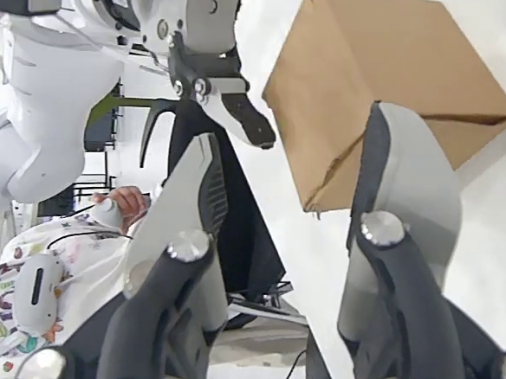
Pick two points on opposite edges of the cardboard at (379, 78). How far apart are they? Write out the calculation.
Actual size ≈ 10.9 cm
Opposite edges: (275, 116), (470, 46)
Size in pixels = √((470 − 275)² + (116 − 46)²) = 207 px
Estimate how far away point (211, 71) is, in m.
0.246
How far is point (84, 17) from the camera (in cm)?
29.2
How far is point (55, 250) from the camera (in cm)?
85.8
